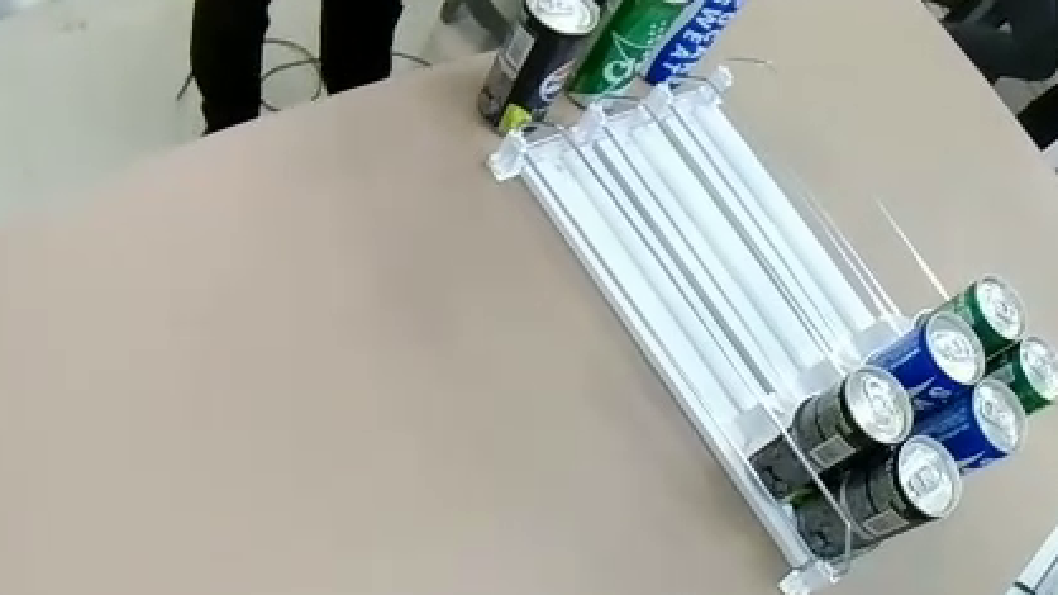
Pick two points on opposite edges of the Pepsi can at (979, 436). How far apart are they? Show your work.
Real span ≈ 4.7 cm
Opposite edges: (958, 401), (994, 462)
Span in pixels = sqrt((994 - 958)^2 + (462 - 401)^2) = 71 px
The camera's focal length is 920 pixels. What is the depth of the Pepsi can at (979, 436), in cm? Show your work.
Depth = focal length * real span / span in pixels = 920 * 4.7 / 71 = 60.9 cm
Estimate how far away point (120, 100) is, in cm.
145.6
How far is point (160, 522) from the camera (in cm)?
44.8
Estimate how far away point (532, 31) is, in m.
0.569
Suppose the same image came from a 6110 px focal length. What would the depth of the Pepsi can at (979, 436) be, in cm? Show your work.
Depth = focal length * real span / span in pixels = 6110 * 4.7 / 71 = 404.5 cm
